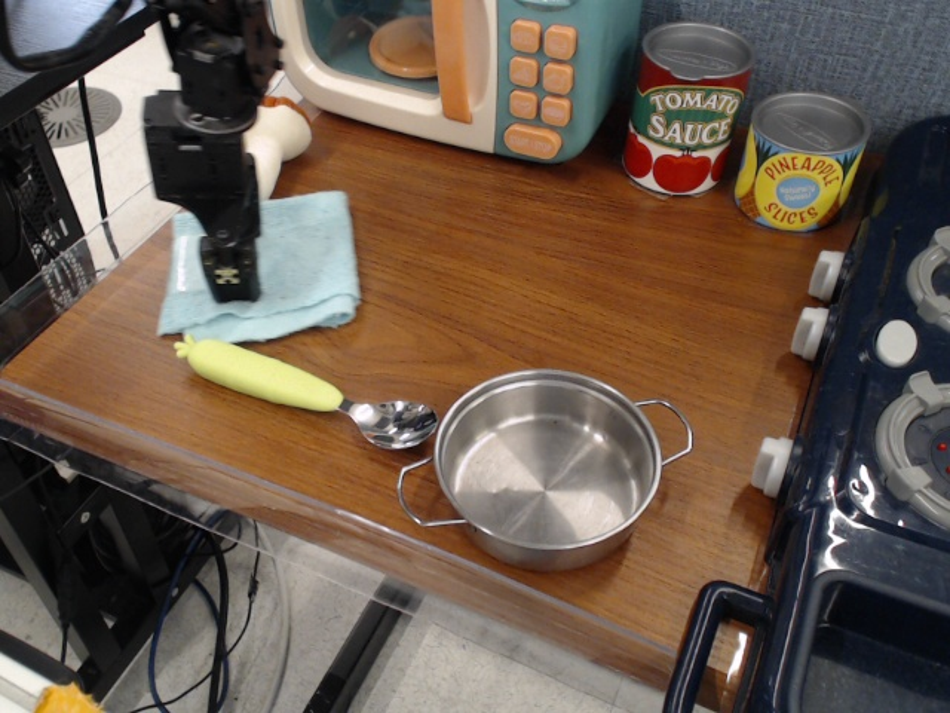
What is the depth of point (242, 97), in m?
0.440
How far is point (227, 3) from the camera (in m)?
0.380
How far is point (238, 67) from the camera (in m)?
0.425
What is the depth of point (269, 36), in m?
0.432
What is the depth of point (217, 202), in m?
0.469
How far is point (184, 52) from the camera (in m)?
0.419
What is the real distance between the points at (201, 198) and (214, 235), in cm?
3.0
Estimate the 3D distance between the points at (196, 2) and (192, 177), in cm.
11.9
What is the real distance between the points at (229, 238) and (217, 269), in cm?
2.2
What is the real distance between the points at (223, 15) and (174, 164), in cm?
9.9
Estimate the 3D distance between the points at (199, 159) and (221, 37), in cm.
6.2
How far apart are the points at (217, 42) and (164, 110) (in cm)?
4.5
